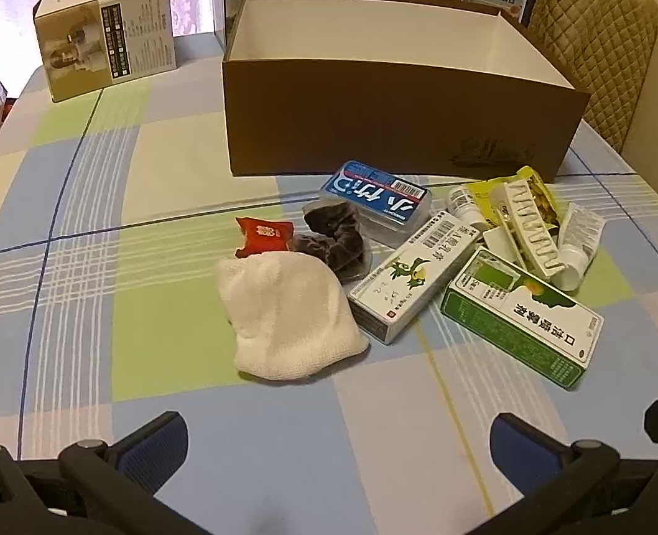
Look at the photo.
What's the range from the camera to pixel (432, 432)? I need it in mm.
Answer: 273 millimetres.
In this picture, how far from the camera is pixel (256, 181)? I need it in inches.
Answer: 16.9 inches.
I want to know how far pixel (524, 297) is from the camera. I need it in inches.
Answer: 12.2 inches.
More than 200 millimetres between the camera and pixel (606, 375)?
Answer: Yes.
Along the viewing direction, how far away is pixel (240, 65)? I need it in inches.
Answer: 13.6 inches.
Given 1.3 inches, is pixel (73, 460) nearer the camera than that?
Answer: No.
